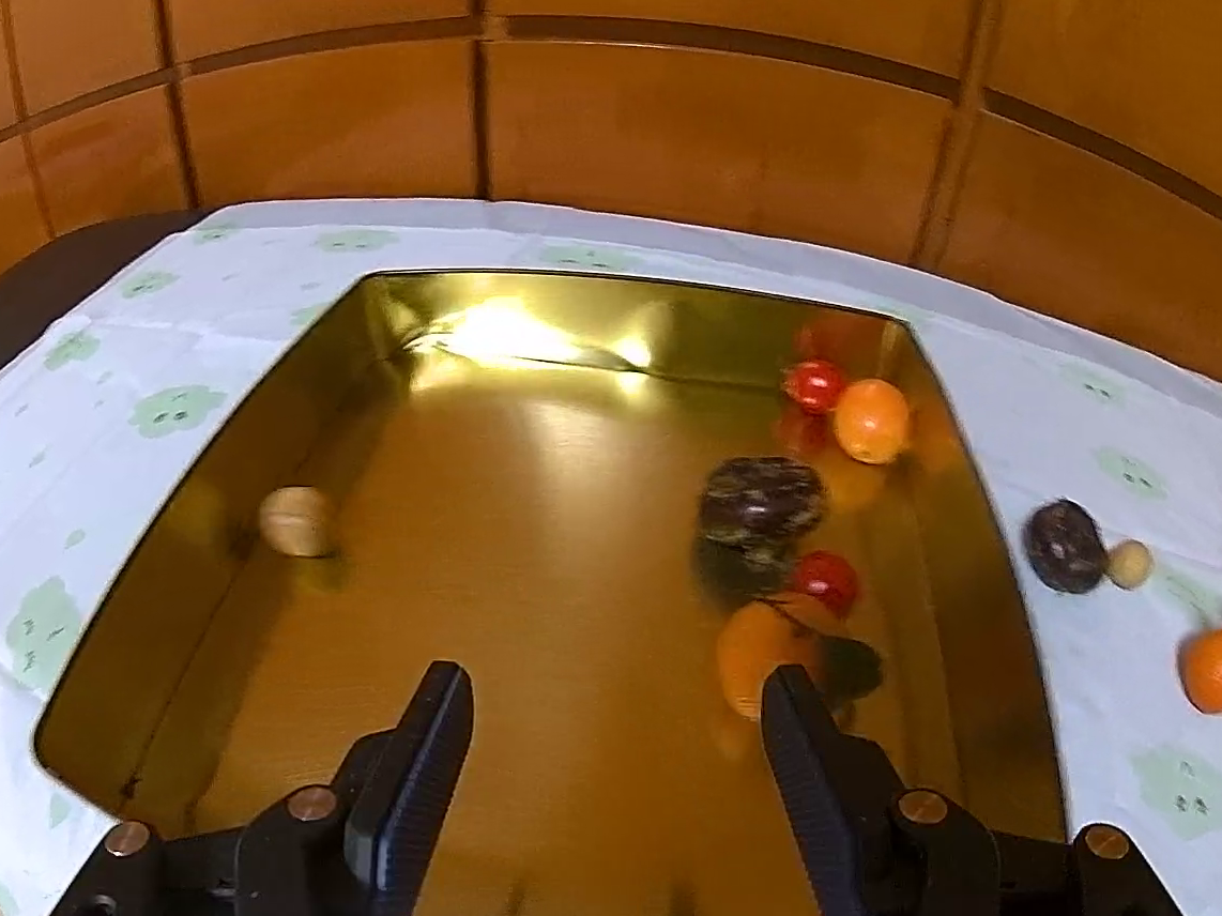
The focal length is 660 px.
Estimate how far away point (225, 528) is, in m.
0.22
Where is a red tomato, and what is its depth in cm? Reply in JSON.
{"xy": [824, 575], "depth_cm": 21.2}
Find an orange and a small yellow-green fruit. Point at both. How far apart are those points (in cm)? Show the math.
Orange: at (782, 627), depth ≈ 18.3 cm
Small yellow-green fruit: at (1128, 565), depth ≈ 24.5 cm
Difference in the image plane ≈ 19.9 cm
Depth difference = 24.5 - 18.3 = 6.2 cm
Straight-line distance = √(difference in the image plane² + depth difference²) = √(19.9² + 6.2²) = 20.8 cm
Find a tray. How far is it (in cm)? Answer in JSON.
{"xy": [515, 444], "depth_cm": 29.0}
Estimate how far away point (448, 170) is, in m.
0.52
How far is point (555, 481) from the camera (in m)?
0.28
